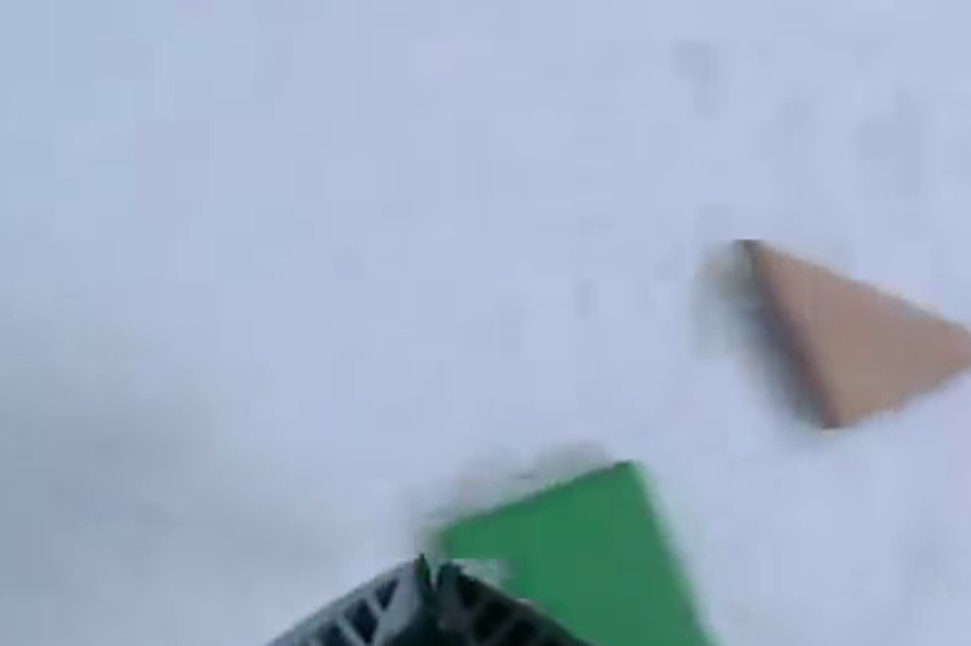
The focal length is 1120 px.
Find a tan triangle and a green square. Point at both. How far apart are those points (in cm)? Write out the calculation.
Tan triangle: at (869, 350), depth ≈ 18.8 cm
Green square: at (580, 547), depth ≈ 18.1 cm
Difference in the image plane ≈ 5.8 cm
Depth difference = 18.8 - 18.1 = 0.7 cm
Straight-line distance = sqrt(difference in the image plane^2 + depth difference^2) = sqrt(5.8^2 + 0.7^2) = 5.8 cm
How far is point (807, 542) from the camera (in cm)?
18.9
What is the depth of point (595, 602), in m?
0.181
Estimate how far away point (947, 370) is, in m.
0.191
